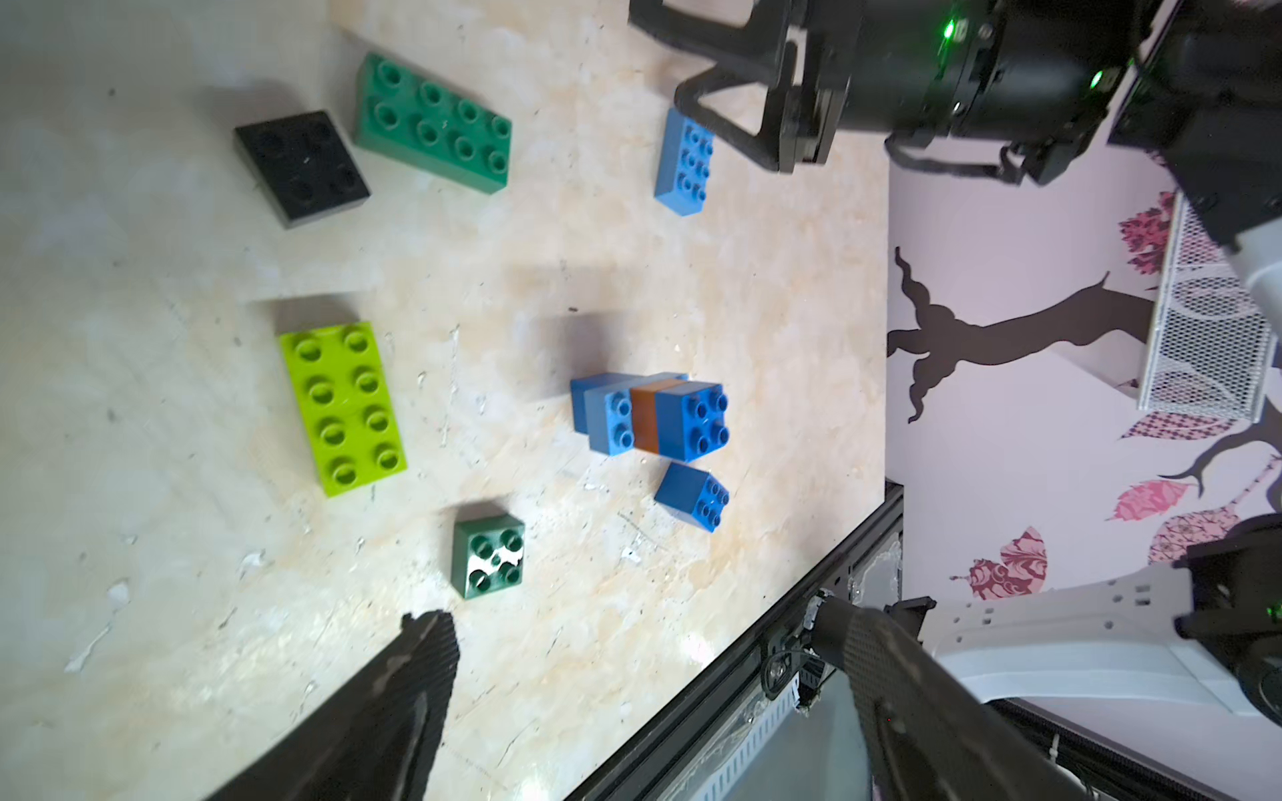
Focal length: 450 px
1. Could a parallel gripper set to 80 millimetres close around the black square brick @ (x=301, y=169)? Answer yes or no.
Yes.
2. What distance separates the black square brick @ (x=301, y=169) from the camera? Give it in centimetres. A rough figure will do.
Close to 17 centimetres.
